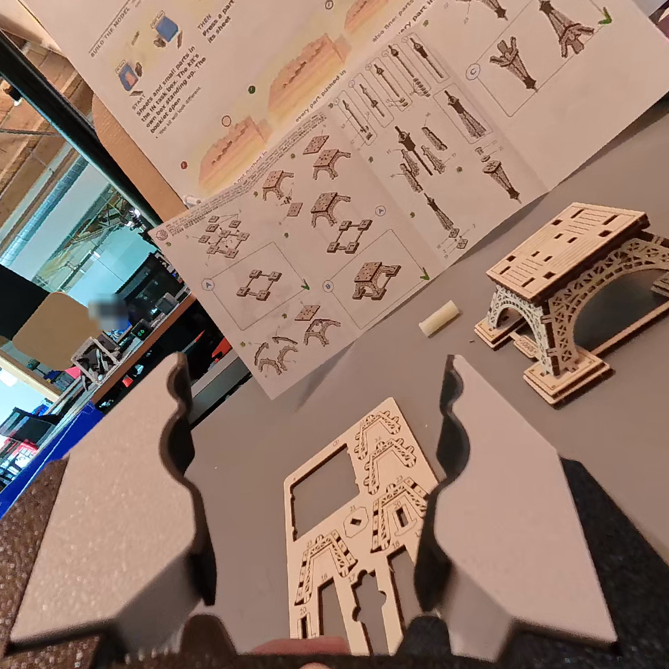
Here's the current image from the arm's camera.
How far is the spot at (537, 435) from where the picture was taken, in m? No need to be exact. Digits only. 0.10
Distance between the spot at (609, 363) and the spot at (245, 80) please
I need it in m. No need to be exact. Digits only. 0.37
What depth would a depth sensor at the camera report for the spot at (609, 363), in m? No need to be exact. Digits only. 0.17
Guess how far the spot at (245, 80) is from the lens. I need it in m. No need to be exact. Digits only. 0.40
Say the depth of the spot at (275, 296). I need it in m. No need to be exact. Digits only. 0.35
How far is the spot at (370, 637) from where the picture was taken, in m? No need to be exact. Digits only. 0.15
